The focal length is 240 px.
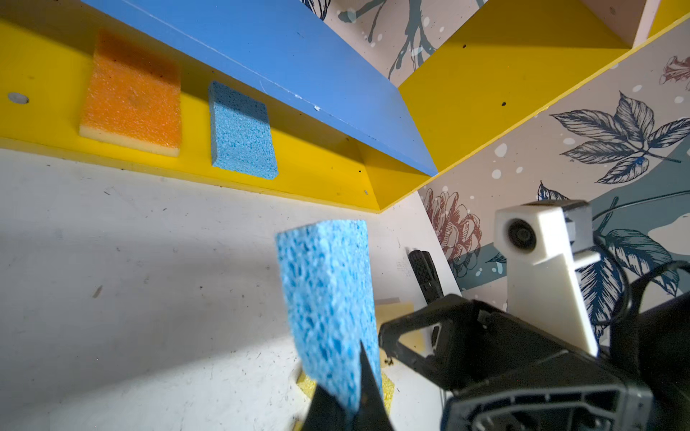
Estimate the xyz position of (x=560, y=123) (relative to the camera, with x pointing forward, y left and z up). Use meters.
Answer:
(0.573, -0.513, 0.193)

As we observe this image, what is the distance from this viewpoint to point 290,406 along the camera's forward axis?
0.231m

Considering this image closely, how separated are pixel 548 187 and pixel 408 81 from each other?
16.42 inches

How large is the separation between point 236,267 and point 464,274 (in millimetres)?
647

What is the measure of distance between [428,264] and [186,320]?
43.6 cm

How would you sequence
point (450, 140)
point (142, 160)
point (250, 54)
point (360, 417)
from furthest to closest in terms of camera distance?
1. point (450, 140)
2. point (142, 160)
3. point (250, 54)
4. point (360, 417)

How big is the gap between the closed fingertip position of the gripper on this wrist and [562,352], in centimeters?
12.9

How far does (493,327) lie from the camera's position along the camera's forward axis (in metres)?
0.174

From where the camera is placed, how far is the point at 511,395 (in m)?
0.108

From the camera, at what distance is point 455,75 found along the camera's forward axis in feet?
1.376

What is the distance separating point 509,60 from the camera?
0.365 metres

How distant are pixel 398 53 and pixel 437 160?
348 mm

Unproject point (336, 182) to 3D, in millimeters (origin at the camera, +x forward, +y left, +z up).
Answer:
(429, 13, 45)

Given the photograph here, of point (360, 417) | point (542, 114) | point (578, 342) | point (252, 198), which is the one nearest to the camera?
point (360, 417)

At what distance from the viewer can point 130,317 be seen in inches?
7.16

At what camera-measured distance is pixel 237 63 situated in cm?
17.2

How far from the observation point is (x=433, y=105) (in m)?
0.444

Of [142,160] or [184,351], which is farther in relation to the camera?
[142,160]

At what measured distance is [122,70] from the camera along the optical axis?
0.227 metres

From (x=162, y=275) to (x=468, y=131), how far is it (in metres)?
0.441

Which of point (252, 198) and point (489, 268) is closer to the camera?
point (252, 198)

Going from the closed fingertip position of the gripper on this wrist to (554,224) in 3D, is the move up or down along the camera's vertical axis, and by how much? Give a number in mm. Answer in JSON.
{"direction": "up", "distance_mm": 43}

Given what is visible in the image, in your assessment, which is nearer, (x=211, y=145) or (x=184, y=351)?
(x=184, y=351)

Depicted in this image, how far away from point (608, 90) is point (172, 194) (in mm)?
825

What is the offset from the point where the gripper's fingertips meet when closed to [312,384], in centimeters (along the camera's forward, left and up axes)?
(14.5, 3.0, -11.0)

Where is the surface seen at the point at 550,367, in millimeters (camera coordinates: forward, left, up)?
(119, -102, -72)

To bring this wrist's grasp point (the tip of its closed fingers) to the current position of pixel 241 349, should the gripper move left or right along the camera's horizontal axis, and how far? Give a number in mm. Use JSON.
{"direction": "left", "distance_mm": 93}
